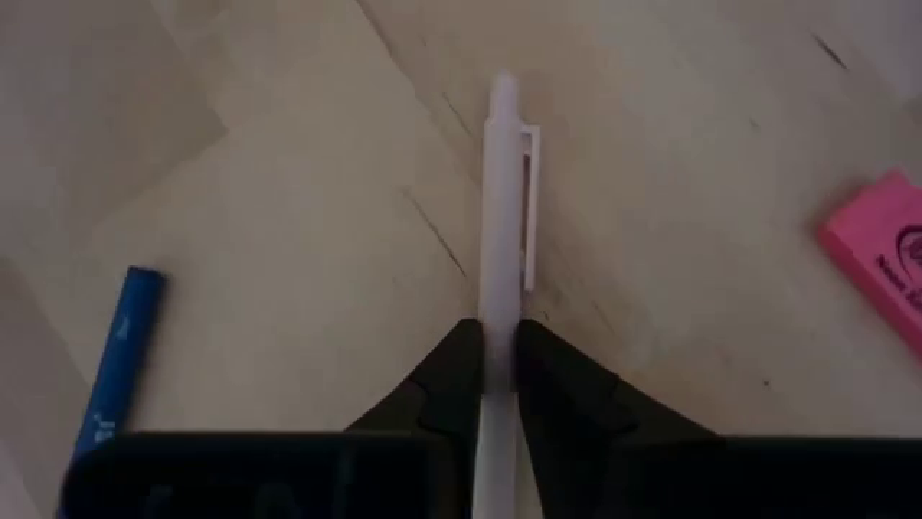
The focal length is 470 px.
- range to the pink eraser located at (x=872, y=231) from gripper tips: 3.1 in.
